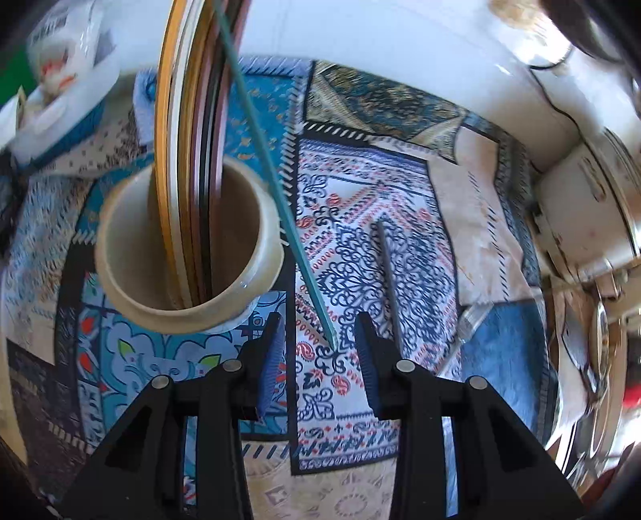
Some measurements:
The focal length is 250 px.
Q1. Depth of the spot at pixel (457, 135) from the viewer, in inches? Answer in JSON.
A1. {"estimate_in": 12.5}

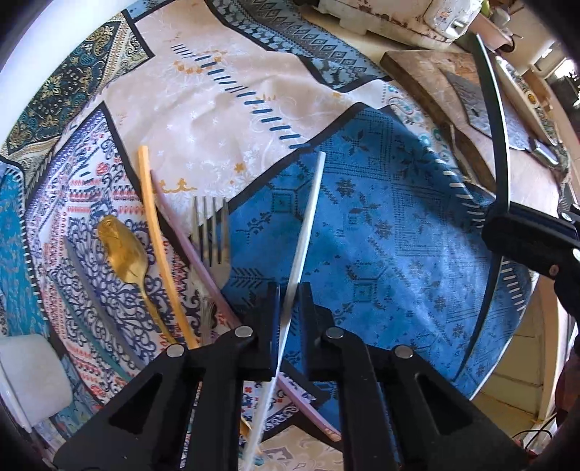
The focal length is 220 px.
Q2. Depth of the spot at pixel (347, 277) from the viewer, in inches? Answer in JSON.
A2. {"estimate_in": 5.2}

